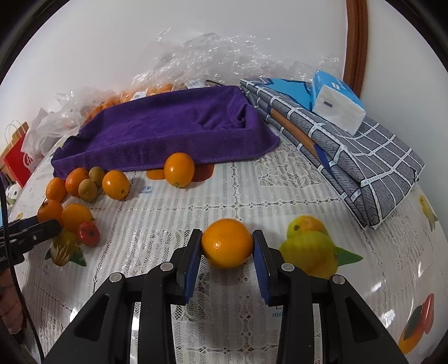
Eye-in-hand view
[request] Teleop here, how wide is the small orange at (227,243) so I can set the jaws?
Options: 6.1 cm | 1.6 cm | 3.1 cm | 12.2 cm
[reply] 3.1 cm
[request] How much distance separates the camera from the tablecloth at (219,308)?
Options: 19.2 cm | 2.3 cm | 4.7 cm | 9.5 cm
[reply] 9.5 cm
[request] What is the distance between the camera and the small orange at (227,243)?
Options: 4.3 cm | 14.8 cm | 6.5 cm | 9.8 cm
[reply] 9.8 cm
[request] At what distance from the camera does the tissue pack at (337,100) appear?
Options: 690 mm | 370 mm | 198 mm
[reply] 198 mm
